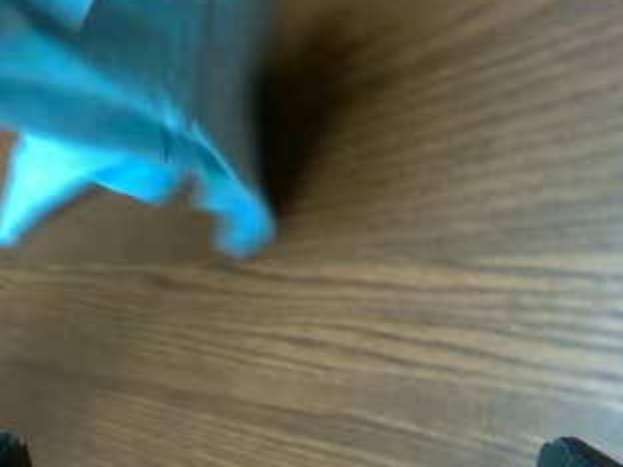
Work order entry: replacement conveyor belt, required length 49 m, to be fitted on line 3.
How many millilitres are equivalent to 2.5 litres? There are 2,500 millilitres in 2.5 litres.
How far is the point at [28, 14] to point [454, 258] in centimetres? A rough figure will do. Don't use digits. nineteen centimetres
How far into the scene is point [386, 256], counting from the camera in centimetres? A rough figure will do. Don't use digits. thirty centimetres
Which of point [14, 90] or point [148, 314] is the shorter distance from the camera? point [14, 90]
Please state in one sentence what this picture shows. The picture shows a blue, crumpled, sheet-like material at the upper left against a brown wood-grain surface, with dark tips at the two lower corners.
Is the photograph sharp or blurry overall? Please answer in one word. Blurry.
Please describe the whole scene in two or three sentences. A brown surface with streaked wood grain fills most of the view. A thin, folded blue material enters from the upper left and casts a dark shadow beside it. Small black tips, probably belonging to the gripper, are visible in both lower corners.
Depth-wise, which is further back, the point at [28, 14] or point [454, 258]? point [454, 258]
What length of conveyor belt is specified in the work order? The specified length is 49 m.
